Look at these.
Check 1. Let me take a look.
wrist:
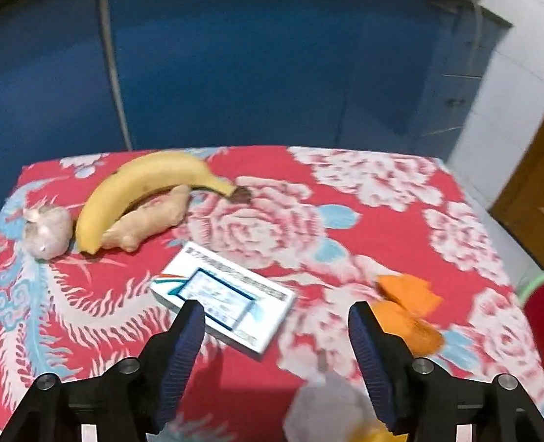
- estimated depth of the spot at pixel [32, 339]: 169 mm
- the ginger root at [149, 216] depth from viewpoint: 237 mm
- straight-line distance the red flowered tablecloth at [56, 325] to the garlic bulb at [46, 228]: 80 mm
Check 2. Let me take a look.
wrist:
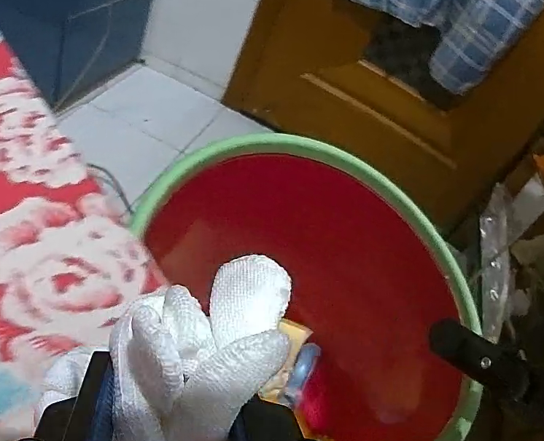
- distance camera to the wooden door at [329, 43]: 1089 mm
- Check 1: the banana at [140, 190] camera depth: 258 mm
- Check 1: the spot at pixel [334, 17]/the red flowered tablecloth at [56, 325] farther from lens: The spot at pixel [334, 17]
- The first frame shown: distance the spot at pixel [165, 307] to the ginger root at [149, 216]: 77 mm
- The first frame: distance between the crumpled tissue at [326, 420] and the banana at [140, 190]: 236 mm
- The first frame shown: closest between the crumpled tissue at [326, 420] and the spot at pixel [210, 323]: The crumpled tissue at [326, 420]
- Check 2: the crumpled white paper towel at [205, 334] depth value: 96 mm
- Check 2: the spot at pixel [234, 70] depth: 1223 mm
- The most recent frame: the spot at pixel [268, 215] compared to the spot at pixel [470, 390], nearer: The spot at pixel [470, 390]
